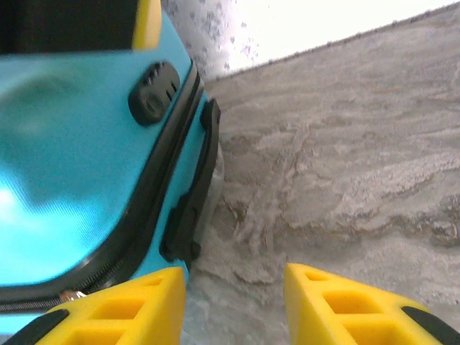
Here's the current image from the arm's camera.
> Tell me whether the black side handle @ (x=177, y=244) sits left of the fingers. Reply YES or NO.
YES
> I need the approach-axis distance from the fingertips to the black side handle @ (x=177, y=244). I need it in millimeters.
106 mm
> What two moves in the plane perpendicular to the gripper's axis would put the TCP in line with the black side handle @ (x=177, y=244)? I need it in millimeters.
Left: 42 mm, down: 73 mm
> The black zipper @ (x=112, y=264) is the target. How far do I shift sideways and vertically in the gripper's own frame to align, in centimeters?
Left: 7.5 cm, down: 5.5 cm
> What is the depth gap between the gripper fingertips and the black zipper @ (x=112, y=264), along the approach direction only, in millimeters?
65 mm
